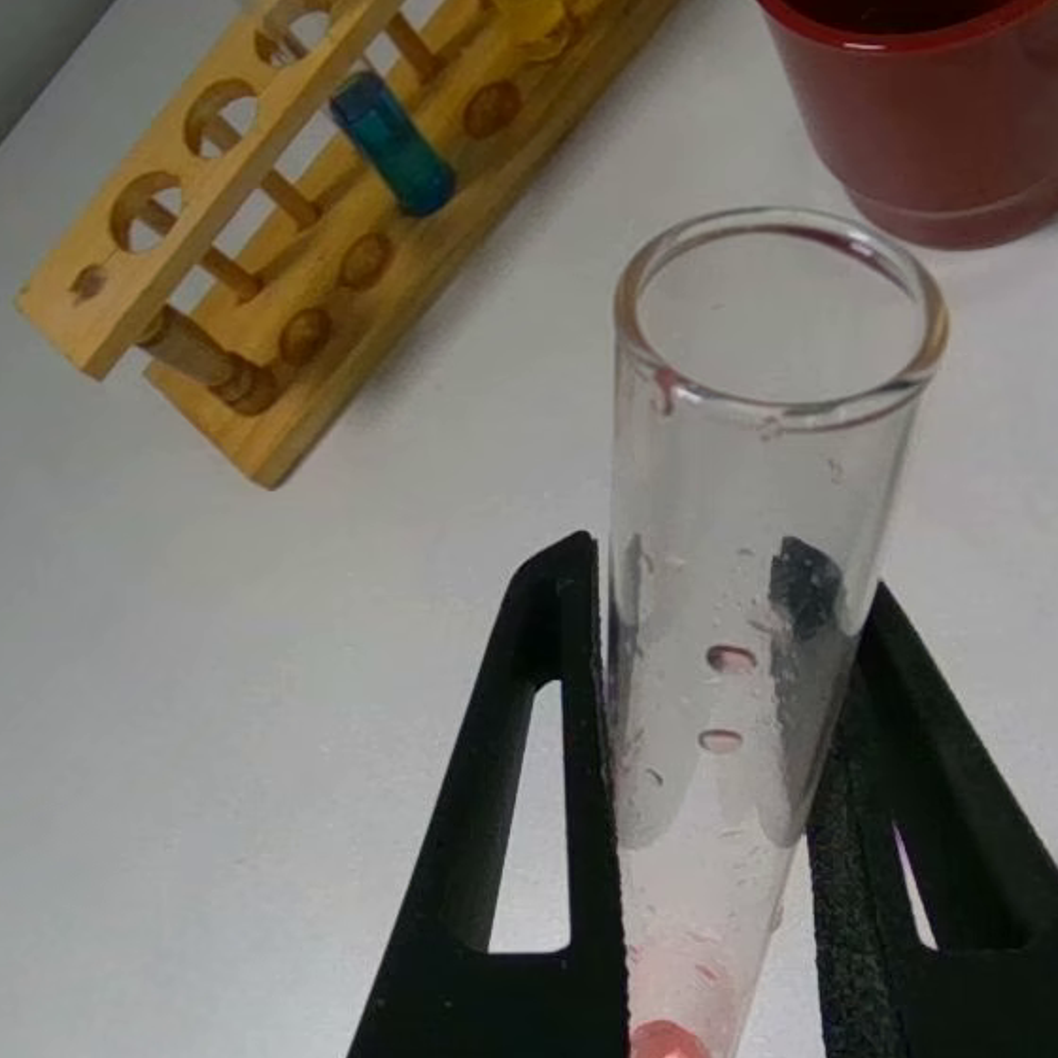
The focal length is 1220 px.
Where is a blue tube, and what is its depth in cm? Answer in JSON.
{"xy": [365, 104], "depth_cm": 32.8}
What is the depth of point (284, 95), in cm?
30.0
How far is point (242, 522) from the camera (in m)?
0.385
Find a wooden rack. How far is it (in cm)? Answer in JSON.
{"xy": [314, 299], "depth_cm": 37.7}
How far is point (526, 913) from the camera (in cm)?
30.7
